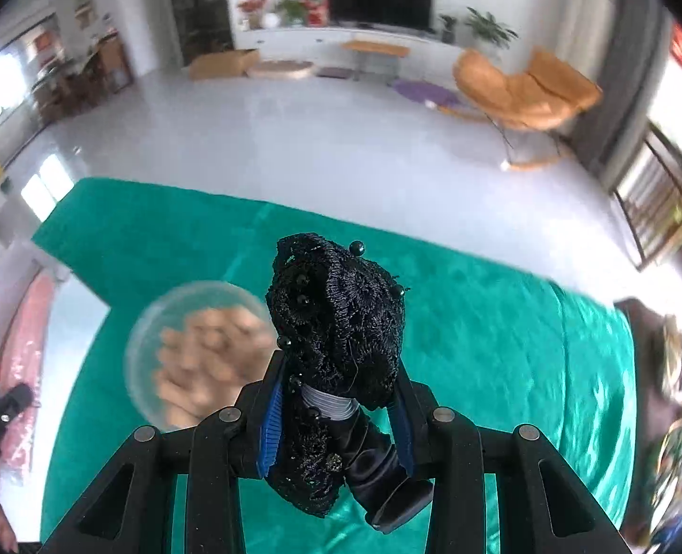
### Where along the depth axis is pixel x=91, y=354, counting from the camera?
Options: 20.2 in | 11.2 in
11.2 in

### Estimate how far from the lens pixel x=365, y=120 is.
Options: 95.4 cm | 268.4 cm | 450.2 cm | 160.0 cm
160.0 cm

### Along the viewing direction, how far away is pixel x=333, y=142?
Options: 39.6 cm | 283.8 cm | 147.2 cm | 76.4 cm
147.2 cm

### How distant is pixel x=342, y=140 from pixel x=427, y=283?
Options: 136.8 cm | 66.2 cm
136.8 cm

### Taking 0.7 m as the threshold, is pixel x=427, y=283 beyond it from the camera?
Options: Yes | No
No

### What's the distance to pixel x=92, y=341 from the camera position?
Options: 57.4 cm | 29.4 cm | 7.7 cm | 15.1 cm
29.4 cm

